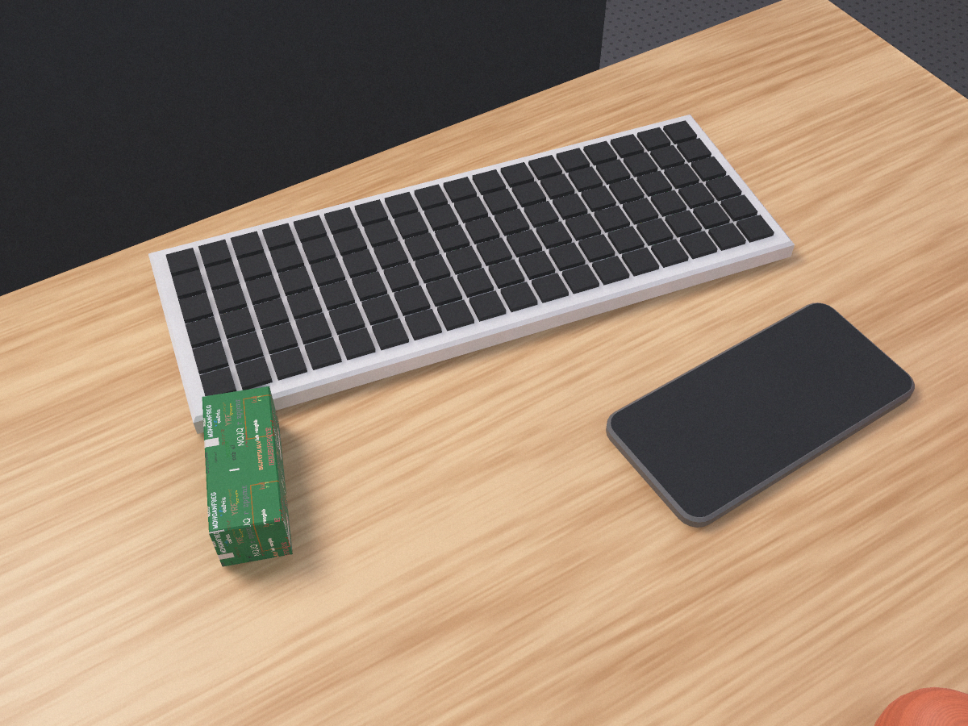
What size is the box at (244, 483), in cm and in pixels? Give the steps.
Actual size ≈ 8.5 cm
Opposite edges: (235, 391), (252, 560)
Apparent size = √((252 - 235)² + (560 - 391)²) = 170 px
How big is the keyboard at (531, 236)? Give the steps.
Actual size ≈ 35.5 cm
Opposite edges: (173, 343), (738, 175)
Apparent size = √((738 - 173)² + (343 - 175)²) = 589 px
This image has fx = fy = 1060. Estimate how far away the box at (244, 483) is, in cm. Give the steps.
Distance = focal length × actual size / apparent size = 1060 × 8.5 / 170 = 53.0 cm
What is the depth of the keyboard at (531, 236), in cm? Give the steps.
Distance = focal length × actual size / apparent size = 1060 × 35.5 / 589 = 63.9 cm
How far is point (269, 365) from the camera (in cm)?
56.4
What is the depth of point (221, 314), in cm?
58.7
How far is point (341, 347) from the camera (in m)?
0.572
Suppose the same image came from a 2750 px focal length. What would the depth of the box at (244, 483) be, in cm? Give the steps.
Distance = focal length × actual size / apparent size = 2750 × 8.5 / 170 = 137.5 cm
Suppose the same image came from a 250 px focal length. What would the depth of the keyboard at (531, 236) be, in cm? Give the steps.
Distance = focal length × actual size / apparent size = 250 × 35.5 / 589 = 15.1 cm
